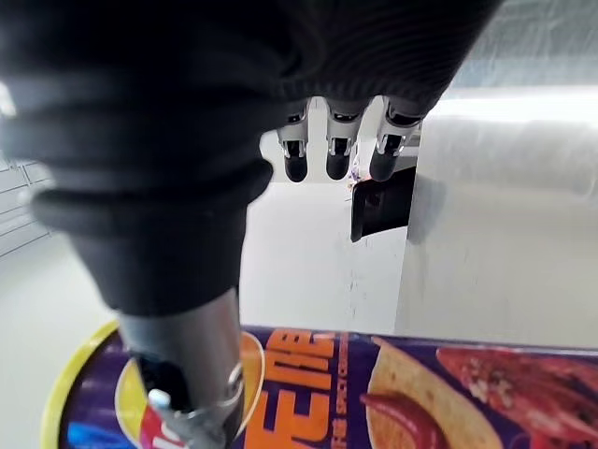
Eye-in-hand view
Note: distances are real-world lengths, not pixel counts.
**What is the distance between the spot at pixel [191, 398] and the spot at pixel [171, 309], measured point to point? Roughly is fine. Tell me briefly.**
~3 centimetres

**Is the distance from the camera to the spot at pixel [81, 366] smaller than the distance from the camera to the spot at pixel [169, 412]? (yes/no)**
no

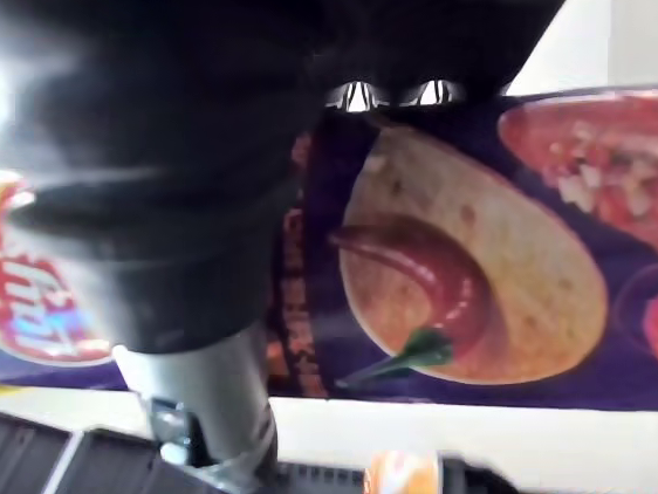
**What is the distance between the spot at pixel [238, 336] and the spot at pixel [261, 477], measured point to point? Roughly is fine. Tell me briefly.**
~4 centimetres

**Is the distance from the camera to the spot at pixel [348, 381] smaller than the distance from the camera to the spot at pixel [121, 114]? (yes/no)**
no

